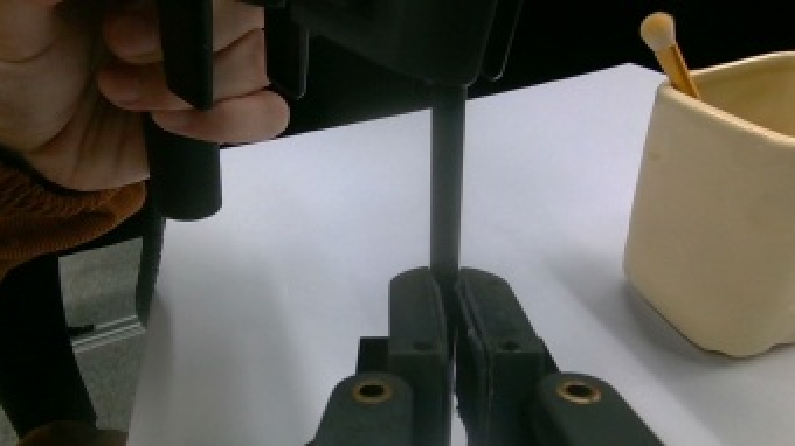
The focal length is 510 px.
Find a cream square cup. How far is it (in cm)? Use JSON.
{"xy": [763, 230], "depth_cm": 18.6}
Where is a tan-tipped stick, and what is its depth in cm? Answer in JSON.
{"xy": [667, 50], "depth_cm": 20.6}
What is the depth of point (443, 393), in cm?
7.8
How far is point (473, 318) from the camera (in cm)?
8.9
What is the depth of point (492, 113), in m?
0.491
